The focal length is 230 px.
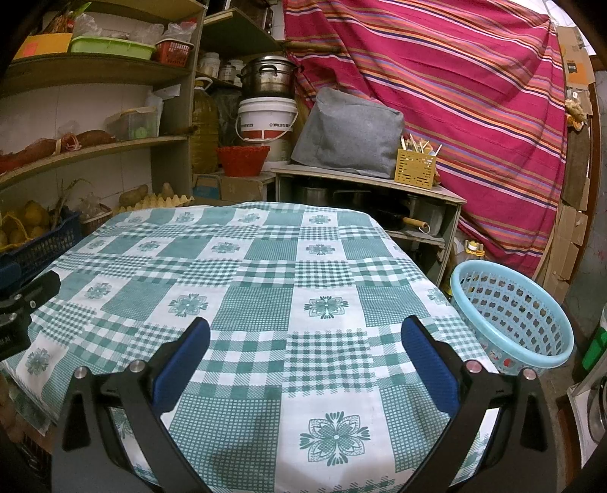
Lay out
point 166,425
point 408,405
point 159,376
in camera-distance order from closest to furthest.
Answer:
point 159,376 → point 166,425 → point 408,405

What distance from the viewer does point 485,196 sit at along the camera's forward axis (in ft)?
3.147

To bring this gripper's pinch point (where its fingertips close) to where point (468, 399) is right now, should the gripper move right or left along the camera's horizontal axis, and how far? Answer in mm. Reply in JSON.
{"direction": "right", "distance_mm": 47}

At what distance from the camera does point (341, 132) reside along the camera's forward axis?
856 millimetres

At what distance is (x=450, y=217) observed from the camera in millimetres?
783

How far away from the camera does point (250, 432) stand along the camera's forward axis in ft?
0.398

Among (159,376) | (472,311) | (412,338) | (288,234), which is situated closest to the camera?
(159,376)

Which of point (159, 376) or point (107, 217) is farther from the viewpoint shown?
point (107, 217)

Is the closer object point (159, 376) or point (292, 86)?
point (159, 376)

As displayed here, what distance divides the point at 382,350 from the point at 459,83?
1354mm

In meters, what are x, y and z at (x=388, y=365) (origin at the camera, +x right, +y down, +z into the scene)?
(0.076, 0.106, 0.183)

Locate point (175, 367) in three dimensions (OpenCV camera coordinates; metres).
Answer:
(-0.047, 0.043, 0.068)

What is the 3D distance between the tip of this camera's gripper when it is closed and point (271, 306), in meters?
0.133

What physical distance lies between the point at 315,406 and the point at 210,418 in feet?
0.260

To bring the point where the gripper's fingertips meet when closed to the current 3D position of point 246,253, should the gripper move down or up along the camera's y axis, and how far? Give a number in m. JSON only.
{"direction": "up", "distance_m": 0.029}

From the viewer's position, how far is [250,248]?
0.383 metres

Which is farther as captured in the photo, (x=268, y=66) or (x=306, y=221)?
(x=268, y=66)

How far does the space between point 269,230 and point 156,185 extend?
0.812 m

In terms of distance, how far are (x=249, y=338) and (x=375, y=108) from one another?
3.038 feet

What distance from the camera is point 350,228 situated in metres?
0.490

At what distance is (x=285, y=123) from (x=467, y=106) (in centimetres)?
97.6

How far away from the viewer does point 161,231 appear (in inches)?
17.16

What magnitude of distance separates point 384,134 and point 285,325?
33.19 inches

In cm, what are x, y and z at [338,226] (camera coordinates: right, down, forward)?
(7.4, -4.7, 49.7)

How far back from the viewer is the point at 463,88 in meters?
0.794

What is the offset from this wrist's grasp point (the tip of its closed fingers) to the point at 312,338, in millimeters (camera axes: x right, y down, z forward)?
(7, 49, 84)

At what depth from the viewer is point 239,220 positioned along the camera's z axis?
0.508 metres
